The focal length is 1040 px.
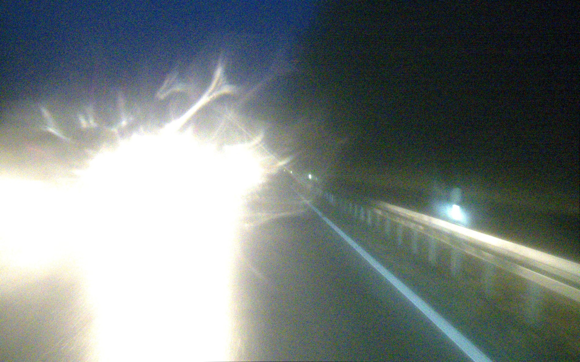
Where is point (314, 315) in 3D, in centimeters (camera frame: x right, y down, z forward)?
(27, 139, 1049)

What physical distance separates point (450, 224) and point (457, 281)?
78 centimetres

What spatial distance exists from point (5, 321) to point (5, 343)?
1107mm

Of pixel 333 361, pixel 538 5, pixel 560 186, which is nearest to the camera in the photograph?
pixel 333 361

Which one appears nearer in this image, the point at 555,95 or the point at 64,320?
the point at 64,320

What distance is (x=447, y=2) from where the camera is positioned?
36.7 m

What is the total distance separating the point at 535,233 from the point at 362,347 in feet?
24.3

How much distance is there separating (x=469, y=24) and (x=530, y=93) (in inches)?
246

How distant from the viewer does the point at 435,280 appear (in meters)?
13.8

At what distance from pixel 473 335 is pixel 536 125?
19.9 m

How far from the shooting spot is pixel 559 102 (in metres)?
23.4

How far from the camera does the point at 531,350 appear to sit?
8.52 metres

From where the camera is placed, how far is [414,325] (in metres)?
10.1

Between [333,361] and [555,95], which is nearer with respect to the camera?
[333,361]

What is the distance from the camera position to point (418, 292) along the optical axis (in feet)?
40.0

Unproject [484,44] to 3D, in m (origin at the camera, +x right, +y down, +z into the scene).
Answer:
(6.18, -4.15, 32.57)

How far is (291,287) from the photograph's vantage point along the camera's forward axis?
493 inches

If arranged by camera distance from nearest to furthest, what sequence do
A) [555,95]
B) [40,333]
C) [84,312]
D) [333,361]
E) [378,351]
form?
[333,361] → [378,351] → [40,333] → [84,312] → [555,95]

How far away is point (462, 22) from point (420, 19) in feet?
4.87

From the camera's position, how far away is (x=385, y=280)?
44.5ft

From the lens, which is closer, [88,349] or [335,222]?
[88,349]

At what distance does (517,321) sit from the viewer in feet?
33.9

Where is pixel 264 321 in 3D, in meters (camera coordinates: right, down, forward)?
(-0.23, 1.37, 9.86)
